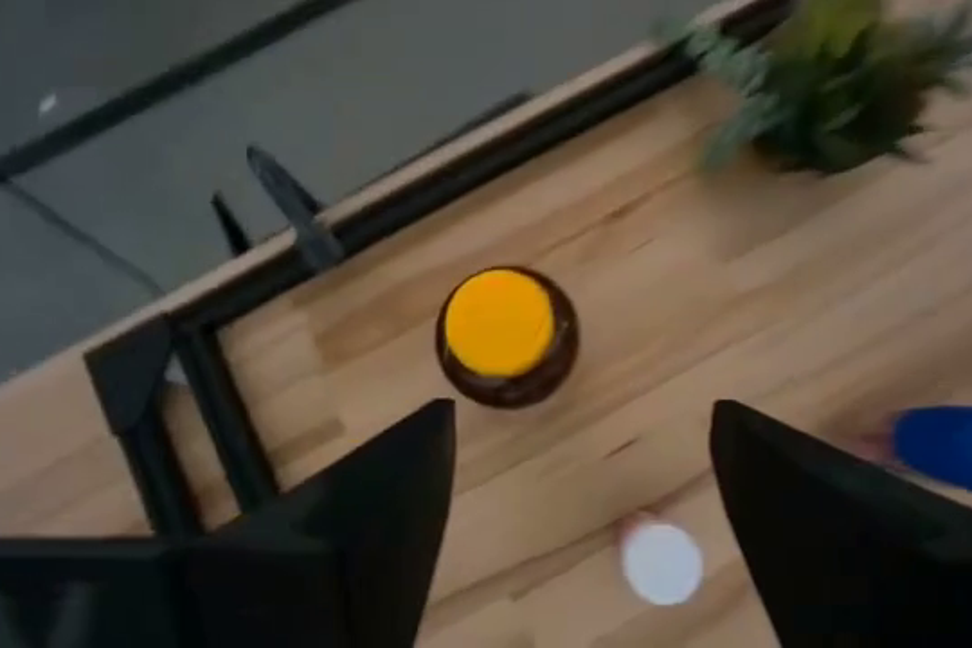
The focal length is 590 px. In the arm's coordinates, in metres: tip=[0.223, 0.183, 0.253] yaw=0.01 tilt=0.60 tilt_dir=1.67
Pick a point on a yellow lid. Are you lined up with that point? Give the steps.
Yellow lid: pixel (501, 315)
Where the gripper would land if lowered vertically: (584, 464)
Gap right in the picture ≈ -0.034 m
Gap up in the picture ≈ 0.058 m
Picture right, in the arm's axes = (cos(yaw), sin(yaw)) = (cos(0.01), sin(0.01)) = (1.000, 0.010)
Picture up, in the arm's axes = (-sin(yaw), cos(yaw)) = (-0.010, 1.000)
Move = gap right × picture right + gap up × picture up = -0.034 × (1.000, 0.010) + 0.058 × (-0.010, 1.000) = (-0.035, 0.058) m
Goal = tip + move = (0.223, 0.183) + (-0.035, 0.058) = (0.188, 0.241) m
Length of the move = √((-0.035)² + 0.058²) = 0.068 m
Lined up (within 0.02 m)? 0.068 ≥ 0.02, so no
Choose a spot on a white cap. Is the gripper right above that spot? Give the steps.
White cap: pixel (661, 549)
Where the gripper would land if lowered vertically: (584, 464)
Gap right in the picture ≈ 0.037 m
Gap up in the picture ≈ -0.042 m
Picture right, in the arm's axes = (cos(yaw), sin(yaw)) = (cos(0.01), sin(0.01)) = (1.000, 0.010)
Picture up, in the arm's axes = (-sin(yaw), cos(yaw)) = (-0.010, 1.000)
Move = gap right × picture right + gap up × picture up = 0.037 × (1.000, 0.010) + (-0.042) × (-0.010, 1.000) = (0.037, -0.042) m
Goal = tip + move = (0.223, 0.183) + (0.037, -0.042) = (0.260, 0.141) m
Length of the move = √(0.037² + (-0.042)²) = 0.056 m
Lined up (within 0.02 m)? 0.056 ≥ 0.02, so no
